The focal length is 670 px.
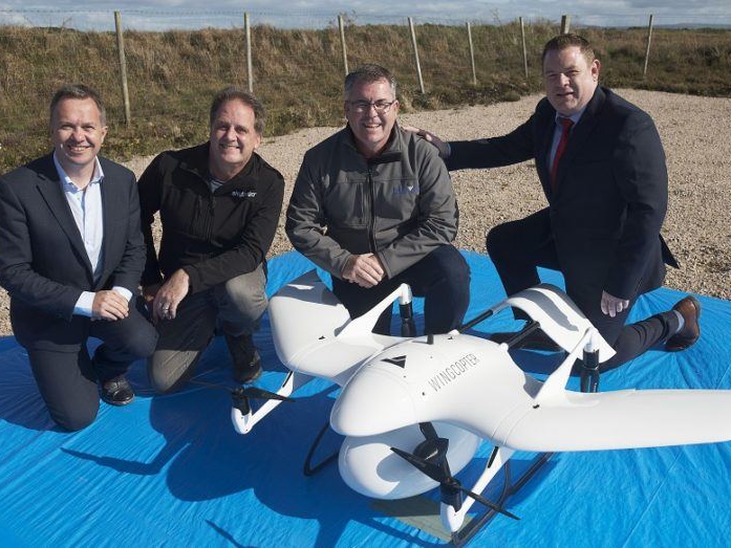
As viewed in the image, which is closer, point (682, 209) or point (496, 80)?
point (682, 209)

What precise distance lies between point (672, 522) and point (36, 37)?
1794 cm

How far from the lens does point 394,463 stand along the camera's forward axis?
2533 millimetres

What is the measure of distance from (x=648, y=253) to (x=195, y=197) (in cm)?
232

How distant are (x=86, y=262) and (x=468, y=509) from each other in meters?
2.18

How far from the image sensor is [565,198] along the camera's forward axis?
3513mm

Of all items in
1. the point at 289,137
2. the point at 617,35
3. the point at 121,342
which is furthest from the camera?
the point at 617,35

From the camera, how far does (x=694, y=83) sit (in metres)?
16.8

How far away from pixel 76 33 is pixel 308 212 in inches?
693

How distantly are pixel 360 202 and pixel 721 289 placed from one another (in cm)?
318

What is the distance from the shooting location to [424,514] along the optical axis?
2780 millimetres

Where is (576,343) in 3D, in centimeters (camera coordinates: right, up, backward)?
(94, -31, -297)

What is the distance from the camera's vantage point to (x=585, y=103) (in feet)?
11.0

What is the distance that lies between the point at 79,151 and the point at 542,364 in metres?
2.75

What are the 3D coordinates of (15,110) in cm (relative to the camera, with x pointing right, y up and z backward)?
(-654, 306, -1242)

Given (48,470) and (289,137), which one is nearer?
(48,470)

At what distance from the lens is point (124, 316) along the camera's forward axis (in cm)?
341

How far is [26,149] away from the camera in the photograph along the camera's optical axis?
10.3 m

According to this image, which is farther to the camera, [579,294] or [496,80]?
[496,80]

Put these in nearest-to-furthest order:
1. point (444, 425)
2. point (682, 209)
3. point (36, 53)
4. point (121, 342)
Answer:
point (444, 425) < point (121, 342) < point (682, 209) < point (36, 53)

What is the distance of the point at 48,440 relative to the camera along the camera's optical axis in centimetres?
333

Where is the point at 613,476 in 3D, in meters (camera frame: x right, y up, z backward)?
(1.09, -0.89, -2.93)

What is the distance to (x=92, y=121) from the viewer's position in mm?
3196
